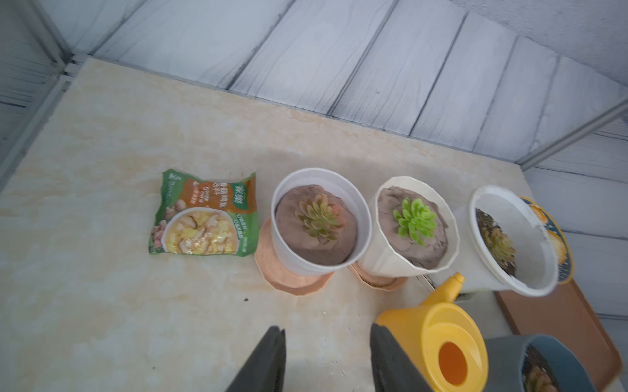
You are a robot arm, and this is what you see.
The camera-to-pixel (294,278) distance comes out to 0.34 m.
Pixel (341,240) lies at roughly 0.28 m from the camera.
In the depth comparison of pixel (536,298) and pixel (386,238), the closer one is pixel (386,238).
